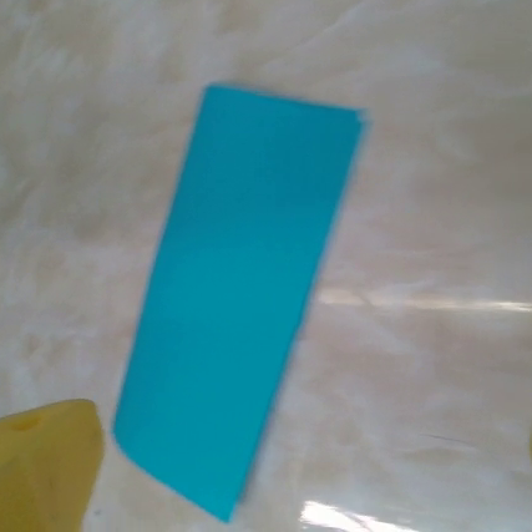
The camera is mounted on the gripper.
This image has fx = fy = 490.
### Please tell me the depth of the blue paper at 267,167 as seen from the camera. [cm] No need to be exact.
23 cm.

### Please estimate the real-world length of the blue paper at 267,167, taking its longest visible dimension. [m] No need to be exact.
0.20 m.

